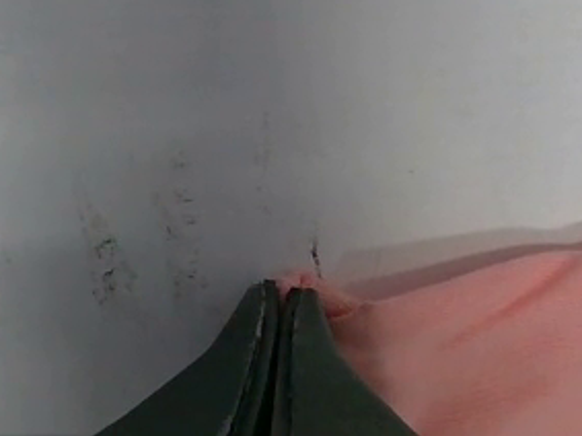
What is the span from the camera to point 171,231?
0.145 meters

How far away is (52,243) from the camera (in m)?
0.140

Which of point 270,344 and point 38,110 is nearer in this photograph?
point 270,344

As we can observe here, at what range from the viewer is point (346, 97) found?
14.9cm

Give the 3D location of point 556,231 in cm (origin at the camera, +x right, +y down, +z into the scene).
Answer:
(5.6, 0.3, 16.7)

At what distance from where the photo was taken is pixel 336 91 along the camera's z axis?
0.148 m

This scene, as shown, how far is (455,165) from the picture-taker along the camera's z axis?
15.8cm

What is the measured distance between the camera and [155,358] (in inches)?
5.87

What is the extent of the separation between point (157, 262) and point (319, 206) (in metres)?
0.032

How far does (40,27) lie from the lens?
13.2cm

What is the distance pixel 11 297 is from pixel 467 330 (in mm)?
87

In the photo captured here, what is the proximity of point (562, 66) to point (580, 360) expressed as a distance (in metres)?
0.062

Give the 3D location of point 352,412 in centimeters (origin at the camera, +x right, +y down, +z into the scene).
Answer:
(0.7, 2.1, 8.7)

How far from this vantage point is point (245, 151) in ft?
0.478

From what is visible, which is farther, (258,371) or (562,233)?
(562,233)

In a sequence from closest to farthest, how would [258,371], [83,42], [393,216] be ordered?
[258,371] → [83,42] → [393,216]

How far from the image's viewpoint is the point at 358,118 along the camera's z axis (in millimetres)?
150

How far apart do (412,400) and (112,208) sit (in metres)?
0.070

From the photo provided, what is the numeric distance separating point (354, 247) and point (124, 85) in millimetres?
53

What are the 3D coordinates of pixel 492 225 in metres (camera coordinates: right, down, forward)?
(0.041, 0.001, 0.163)

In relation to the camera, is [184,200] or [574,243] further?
[574,243]

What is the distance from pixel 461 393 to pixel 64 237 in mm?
84

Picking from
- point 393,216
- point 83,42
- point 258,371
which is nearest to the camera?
point 258,371
